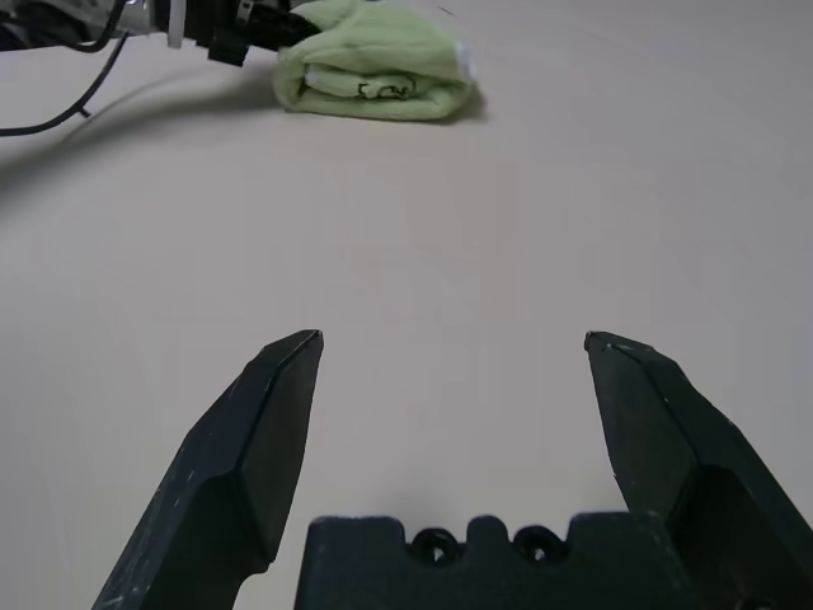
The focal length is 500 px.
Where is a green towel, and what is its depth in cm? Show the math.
Position in the image: (379, 62)
Edges: (282, 51), (472, 70)
Apparent span = sqrt((472 - 282)^2 + (70 - 51)^2) = 191 px
Physical span ≈ 14.4 cm
Depth = focal length * physical span / apparent span = 500 * 14.4 / 191 = 37.7 cm
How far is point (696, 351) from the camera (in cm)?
22.2
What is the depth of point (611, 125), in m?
0.40
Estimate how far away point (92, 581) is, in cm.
14.8
